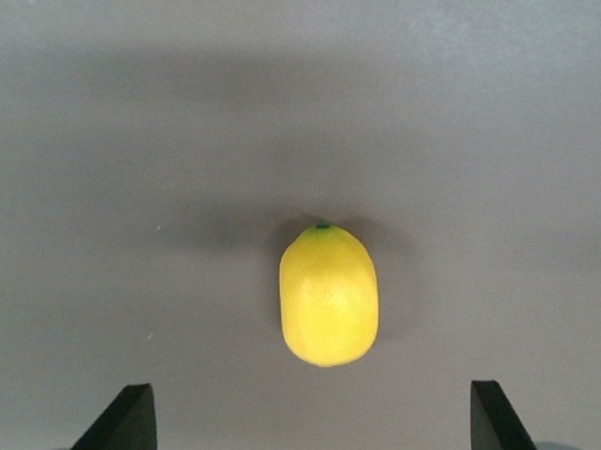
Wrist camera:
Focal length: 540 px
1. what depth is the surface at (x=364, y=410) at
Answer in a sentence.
Looking through the camera, the surface at (x=364, y=410) is about 38.9 cm away.
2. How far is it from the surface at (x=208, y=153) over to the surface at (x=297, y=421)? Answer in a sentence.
The distance from the surface at (x=208, y=153) to the surface at (x=297, y=421) is 20.5 cm.
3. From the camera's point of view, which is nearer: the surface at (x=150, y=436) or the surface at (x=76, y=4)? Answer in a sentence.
For the surface at (x=150, y=436) versus the surface at (x=76, y=4), closer to the camera is the surface at (x=150, y=436).
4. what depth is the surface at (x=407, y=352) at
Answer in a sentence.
Relative to the camera, the surface at (x=407, y=352) sits at a depth of 37.0 cm.
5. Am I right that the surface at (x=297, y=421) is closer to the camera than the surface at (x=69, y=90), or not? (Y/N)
N.
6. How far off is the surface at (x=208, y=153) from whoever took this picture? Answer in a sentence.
The surface at (x=208, y=153) appears at a camera distance of 34.2 cm.
